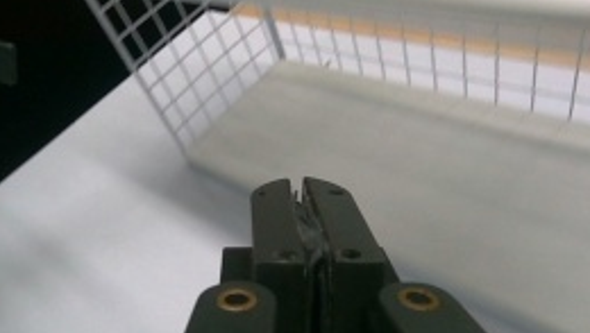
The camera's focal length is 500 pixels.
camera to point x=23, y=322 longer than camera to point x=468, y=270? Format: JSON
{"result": true}
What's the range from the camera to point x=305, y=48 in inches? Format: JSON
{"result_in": 21.0}
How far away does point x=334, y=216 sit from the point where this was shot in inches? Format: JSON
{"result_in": 3.7}
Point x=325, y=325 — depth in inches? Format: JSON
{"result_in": 3.1}
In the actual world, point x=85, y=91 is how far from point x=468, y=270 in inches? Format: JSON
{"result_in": 42.5}
